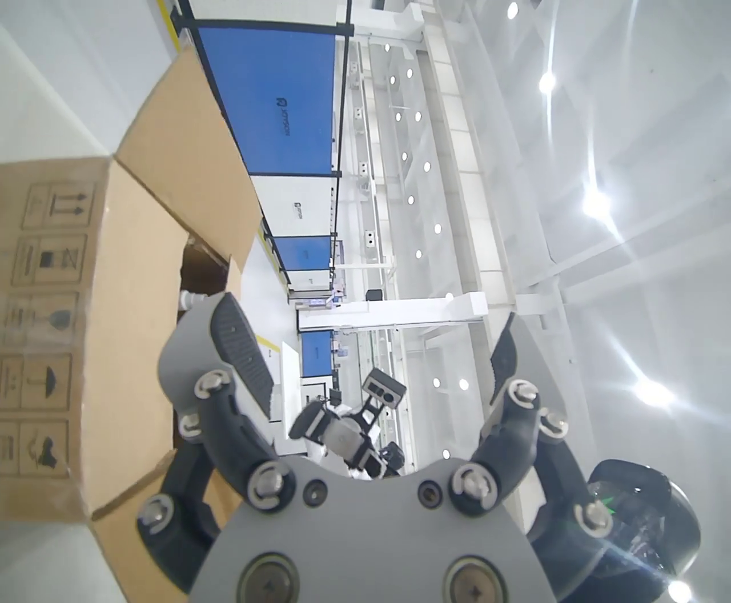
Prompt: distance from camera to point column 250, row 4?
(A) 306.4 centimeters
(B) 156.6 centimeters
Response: B

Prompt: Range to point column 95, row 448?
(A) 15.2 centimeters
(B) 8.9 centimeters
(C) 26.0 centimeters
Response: A

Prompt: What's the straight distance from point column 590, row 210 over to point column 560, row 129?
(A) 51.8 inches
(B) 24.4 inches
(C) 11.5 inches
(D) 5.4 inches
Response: A

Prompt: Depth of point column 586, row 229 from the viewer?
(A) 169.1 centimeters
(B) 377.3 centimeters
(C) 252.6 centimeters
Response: B

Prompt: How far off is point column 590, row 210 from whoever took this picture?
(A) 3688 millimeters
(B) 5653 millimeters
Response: A

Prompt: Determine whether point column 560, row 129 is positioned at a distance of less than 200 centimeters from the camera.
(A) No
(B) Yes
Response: A

